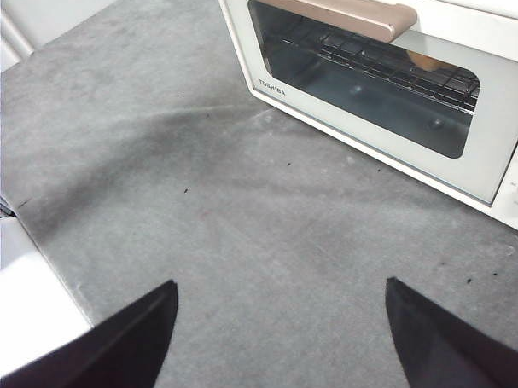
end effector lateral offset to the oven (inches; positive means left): -6.1
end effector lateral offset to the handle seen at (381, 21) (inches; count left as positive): -2.4
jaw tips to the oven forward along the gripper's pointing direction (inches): 12.8
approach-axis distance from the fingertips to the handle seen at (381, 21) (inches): 5.8
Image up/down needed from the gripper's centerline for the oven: up
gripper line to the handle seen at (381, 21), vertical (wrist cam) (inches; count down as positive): -3.4
